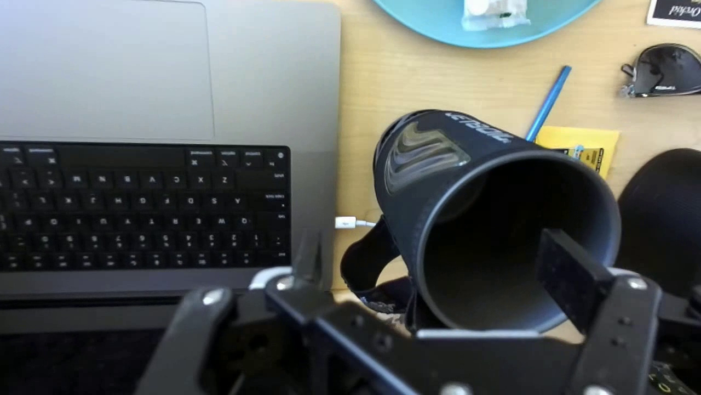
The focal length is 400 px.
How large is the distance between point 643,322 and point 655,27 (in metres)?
0.35

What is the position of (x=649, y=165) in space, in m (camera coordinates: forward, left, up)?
(0.374, -0.275, 0.031)

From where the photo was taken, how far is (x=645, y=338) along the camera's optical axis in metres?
0.09

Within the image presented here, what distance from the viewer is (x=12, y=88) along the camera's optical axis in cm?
29.6

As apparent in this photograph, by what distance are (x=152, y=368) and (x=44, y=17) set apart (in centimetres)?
31.2

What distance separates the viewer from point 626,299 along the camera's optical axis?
0.344 ft

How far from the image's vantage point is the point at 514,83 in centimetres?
33.9

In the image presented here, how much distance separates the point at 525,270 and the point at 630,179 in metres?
0.23

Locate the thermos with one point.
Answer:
(426, 158)

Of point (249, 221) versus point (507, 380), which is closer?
point (507, 380)

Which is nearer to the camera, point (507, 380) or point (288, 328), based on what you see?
point (507, 380)

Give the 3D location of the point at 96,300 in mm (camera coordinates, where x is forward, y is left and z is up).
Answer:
(351, 225, -89)

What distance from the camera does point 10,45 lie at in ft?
0.94

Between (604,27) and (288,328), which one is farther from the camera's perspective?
(604,27)

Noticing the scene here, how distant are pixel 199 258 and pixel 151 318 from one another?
7.3 centimetres

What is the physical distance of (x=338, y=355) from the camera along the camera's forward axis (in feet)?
0.29

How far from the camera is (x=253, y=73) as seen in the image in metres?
0.30

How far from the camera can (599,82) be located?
347mm
